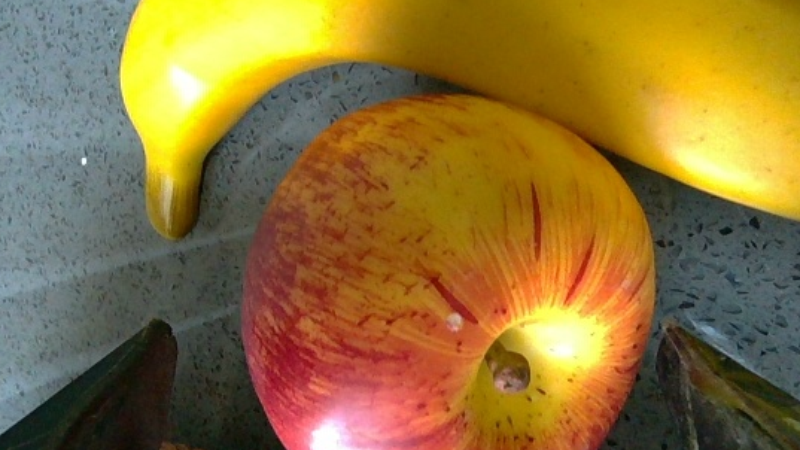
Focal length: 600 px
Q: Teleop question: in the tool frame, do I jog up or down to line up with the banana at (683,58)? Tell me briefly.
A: The gripper should go up.
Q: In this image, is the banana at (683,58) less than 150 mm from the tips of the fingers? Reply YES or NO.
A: YES
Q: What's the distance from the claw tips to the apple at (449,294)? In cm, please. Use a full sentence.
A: Measured from the fingertips, the apple at (449,294) is 2.6 cm away.
